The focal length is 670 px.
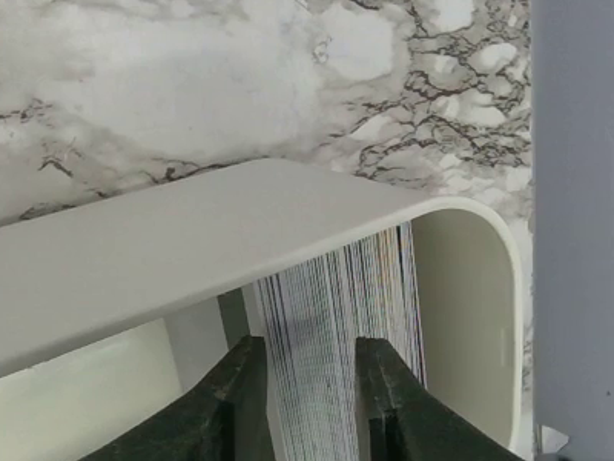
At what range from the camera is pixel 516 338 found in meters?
0.17

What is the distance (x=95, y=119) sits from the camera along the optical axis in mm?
178

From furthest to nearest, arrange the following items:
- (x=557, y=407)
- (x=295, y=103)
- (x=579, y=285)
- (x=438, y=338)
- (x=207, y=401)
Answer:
(x=557, y=407) > (x=579, y=285) > (x=295, y=103) > (x=438, y=338) > (x=207, y=401)

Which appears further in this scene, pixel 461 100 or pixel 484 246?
pixel 461 100

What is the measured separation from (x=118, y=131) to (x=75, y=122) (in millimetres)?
11

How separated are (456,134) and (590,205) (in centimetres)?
11.2

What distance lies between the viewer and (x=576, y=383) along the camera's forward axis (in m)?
0.37

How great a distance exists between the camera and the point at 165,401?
0.20 m

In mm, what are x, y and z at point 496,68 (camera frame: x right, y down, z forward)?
(74, -63, 259)

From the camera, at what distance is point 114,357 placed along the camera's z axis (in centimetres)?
19.4

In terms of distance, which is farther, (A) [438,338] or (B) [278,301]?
(A) [438,338]

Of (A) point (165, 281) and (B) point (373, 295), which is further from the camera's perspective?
(B) point (373, 295)

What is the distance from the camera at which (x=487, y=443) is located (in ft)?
0.27

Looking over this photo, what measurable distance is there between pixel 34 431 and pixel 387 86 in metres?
0.15

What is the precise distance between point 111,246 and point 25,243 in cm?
2.4

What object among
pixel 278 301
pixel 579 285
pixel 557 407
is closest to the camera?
pixel 278 301

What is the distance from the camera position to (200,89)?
0.19 metres

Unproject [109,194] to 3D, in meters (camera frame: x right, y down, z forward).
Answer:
(-0.053, -0.010, 0.184)

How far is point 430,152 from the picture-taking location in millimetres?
249

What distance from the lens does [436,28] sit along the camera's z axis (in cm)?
23.6

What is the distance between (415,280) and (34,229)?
9.6cm

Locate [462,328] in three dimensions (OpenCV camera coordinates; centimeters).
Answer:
(4.4, 2.7, 18.3)
